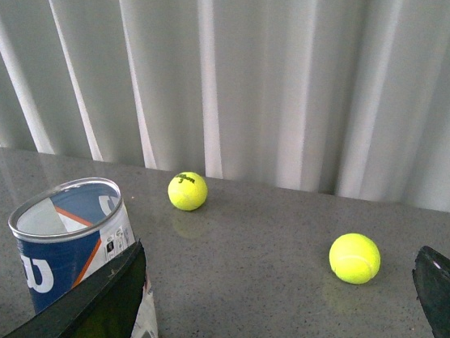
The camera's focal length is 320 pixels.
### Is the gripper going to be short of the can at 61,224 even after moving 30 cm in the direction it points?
No.

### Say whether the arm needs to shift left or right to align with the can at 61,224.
Left, judging by the image.

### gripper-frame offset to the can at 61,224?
The gripper should go 15.4 cm to the left, 8.5 cm down and 12.3 cm forward.

